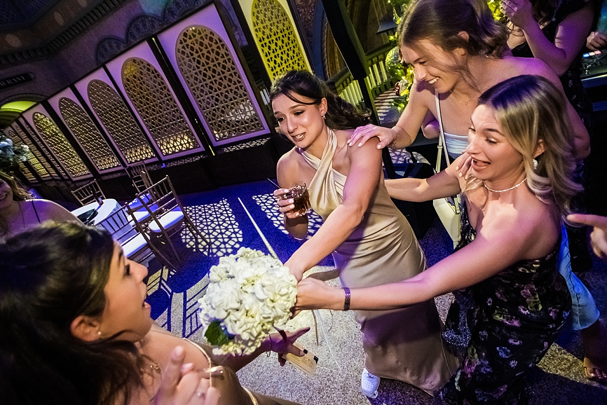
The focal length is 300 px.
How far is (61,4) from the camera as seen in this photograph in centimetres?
970

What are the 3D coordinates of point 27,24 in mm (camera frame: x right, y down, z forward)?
(-9477, -6107, 10438)

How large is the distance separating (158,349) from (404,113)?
190 cm

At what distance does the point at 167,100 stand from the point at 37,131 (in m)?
6.46

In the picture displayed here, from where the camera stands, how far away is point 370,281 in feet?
5.63

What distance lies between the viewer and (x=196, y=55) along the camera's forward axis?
5.52 meters

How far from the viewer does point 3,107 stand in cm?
1134

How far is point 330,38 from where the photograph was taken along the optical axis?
25.3ft

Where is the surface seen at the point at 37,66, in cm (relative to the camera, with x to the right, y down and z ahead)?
(-950, -486, 1084)

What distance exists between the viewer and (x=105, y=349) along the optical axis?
851 millimetres

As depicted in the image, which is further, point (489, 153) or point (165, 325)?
point (165, 325)

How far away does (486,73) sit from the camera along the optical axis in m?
1.54

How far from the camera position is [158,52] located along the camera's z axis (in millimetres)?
5750

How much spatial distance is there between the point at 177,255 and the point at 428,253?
3.28m

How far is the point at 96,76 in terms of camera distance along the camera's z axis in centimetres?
694

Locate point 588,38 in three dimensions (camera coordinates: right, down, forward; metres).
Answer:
(2.00, -1.15, 2.13)

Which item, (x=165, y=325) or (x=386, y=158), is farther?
(x=165, y=325)

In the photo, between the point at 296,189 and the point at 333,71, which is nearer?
the point at 296,189

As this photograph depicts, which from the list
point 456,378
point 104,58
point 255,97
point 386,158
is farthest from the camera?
point 104,58

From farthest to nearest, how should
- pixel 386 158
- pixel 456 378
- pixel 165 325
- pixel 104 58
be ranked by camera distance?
pixel 104 58, pixel 165 325, pixel 386 158, pixel 456 378

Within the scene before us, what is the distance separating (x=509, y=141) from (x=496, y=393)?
1.08m

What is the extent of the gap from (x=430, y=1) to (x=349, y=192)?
0.98 m

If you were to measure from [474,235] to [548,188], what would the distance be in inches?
14.3
